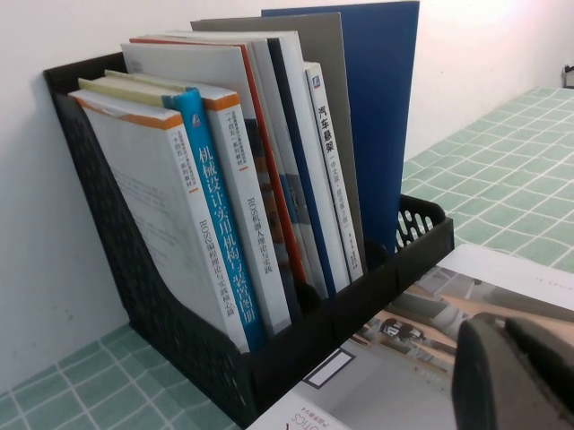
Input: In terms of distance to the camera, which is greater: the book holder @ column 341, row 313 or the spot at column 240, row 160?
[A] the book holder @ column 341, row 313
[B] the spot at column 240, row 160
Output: A
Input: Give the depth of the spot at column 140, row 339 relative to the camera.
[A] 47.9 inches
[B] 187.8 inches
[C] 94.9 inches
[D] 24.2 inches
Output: D
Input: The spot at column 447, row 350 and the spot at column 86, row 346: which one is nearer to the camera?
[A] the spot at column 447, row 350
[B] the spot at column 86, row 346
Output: A
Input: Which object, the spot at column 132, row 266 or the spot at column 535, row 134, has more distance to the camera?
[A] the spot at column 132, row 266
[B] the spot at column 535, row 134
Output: B
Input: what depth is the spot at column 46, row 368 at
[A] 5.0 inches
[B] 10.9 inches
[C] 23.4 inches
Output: C
